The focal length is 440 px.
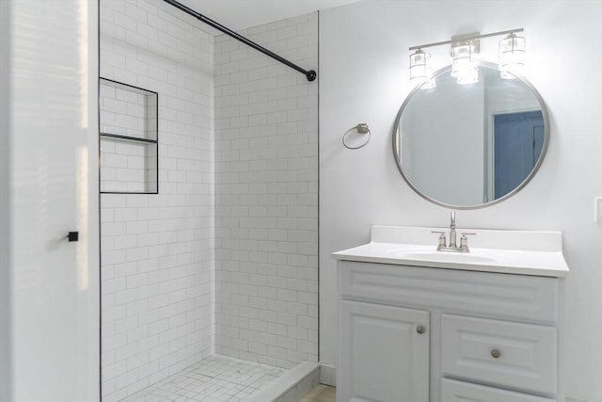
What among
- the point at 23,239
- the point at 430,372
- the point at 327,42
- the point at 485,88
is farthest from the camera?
the point at 327,42

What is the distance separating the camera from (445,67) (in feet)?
7.63

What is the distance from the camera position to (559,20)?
82.4 inches

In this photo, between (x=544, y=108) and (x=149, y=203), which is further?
(x=149, y=203)

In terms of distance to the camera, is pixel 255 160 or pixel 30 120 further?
pixel 255 160

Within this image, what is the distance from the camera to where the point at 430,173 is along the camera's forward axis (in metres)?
2.37

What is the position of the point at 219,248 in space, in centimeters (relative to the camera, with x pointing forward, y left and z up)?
(308, 57, -33)

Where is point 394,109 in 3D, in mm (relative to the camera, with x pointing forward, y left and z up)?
(2461, -521, 508)

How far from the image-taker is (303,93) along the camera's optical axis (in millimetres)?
2752

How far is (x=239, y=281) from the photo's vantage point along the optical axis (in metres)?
2.99

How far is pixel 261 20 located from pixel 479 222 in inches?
71.8

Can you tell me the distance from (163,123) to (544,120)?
6.86 feet

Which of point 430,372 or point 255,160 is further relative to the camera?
point 255,160

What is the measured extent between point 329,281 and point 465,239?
878 mm

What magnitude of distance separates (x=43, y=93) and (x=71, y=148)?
0.49 ft

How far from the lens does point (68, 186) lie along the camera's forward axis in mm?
1161

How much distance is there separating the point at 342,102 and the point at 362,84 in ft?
0.51

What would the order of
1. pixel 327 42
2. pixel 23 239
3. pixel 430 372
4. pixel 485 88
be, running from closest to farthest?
pixel 23 239 → pixel 430 372 → pixel 485 88 → pixel 327 42

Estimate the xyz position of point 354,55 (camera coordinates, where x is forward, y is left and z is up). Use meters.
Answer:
(2.59, -0.31, 0.85)

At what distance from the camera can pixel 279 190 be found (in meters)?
2.84

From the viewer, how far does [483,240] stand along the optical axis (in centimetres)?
222

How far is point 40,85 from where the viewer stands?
3.66ft

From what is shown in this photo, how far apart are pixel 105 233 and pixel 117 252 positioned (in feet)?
0.44
